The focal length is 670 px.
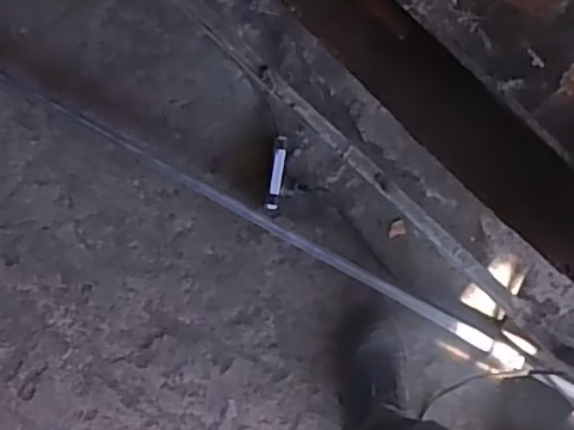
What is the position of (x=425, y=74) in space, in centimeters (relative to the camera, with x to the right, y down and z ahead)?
(9.3, -9.5, 46.7)

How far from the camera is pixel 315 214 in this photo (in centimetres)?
122.1

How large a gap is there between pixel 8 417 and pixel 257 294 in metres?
0.515

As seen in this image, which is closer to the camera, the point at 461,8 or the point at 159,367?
the point at 461,8

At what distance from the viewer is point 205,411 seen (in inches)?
48.18

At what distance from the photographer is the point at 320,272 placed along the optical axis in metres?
1.231

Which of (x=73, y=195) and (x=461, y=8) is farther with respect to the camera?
(x=73, y=195)

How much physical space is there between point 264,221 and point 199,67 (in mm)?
303

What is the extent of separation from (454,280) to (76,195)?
701 millimetres

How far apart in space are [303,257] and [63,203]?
44.9cm

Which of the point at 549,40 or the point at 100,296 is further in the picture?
the point at 100,296

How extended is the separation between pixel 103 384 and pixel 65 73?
0.566 metres

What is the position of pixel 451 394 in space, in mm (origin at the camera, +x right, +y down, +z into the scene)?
(298, 327, 1237)

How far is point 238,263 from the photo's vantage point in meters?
1.221

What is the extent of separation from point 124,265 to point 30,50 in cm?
41.8

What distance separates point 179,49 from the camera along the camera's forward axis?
1.209 metres

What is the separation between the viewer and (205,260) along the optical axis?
4.009 feet

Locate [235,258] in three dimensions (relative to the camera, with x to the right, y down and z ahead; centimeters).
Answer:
(-9.5, 8.0, 122.1)

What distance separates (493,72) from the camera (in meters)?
0.448

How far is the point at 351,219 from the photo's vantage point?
1217 mm

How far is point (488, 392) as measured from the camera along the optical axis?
122.2cm
